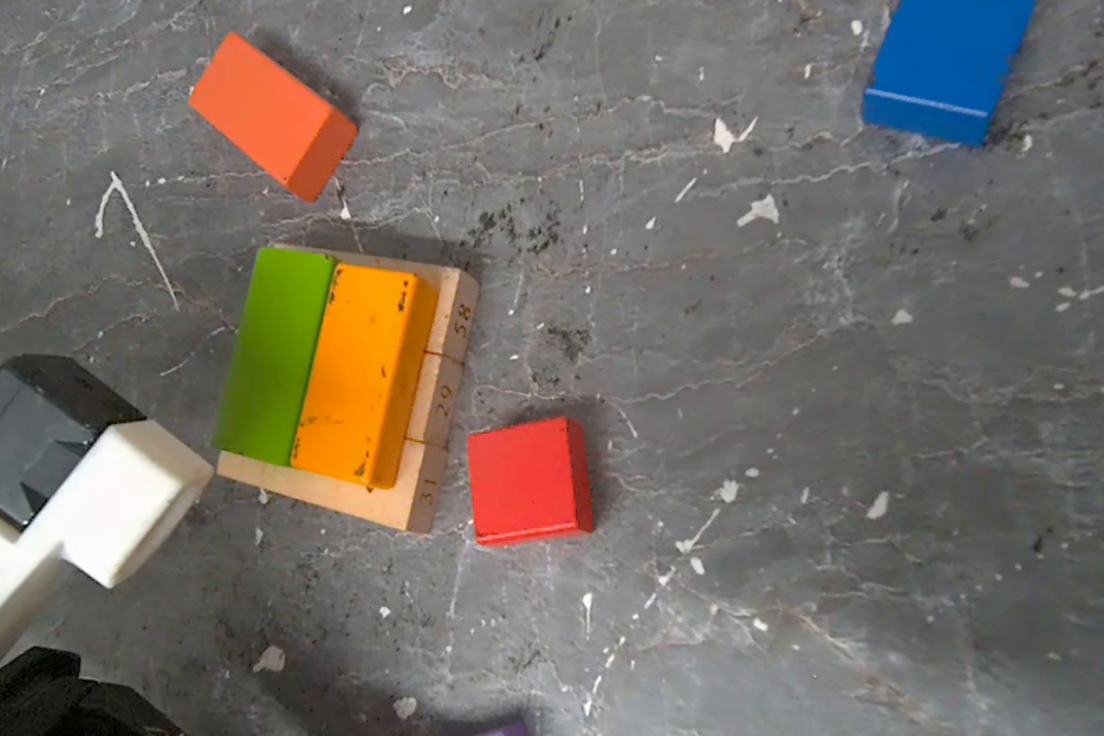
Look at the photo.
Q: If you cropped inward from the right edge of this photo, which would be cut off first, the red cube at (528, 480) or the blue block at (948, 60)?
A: The blue block
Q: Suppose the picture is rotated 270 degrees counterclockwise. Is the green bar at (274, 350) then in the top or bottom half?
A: Top
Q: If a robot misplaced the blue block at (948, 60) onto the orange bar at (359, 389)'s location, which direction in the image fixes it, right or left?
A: Right
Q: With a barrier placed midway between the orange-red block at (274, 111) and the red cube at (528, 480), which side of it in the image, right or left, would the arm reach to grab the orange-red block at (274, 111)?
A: Left
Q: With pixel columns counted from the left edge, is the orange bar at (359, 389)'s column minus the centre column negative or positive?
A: Negative
